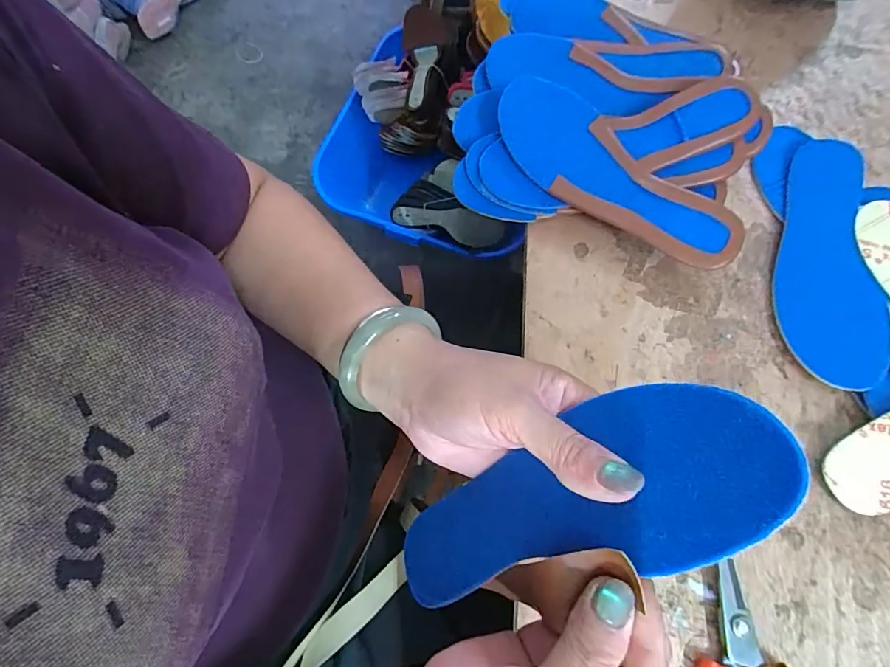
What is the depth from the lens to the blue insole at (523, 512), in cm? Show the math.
Edges: (408, 529), (809, 474)
Physical size across the view ~ 18.9 cm
Size in the image = sqrt((809 - 408)**2 + (529 - 474)**2) = 405 px
Focal length ~ 460 px
Distance from the camera = focal length * physical size / size in the image = 460 * 18.9 / 405 = 21.5 cm
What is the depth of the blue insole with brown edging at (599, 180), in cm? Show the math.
Edges: (500, 98), (724, 264)
Physical size across the view ~ 22.2 cm
Size in the image = sqrt((724 - 500)**2 + (264 - 98)**2) = 279 px
Distance from the camera = focal length * physical size / size in the image = 460 * 22.2 / 279 = 36.6 cm
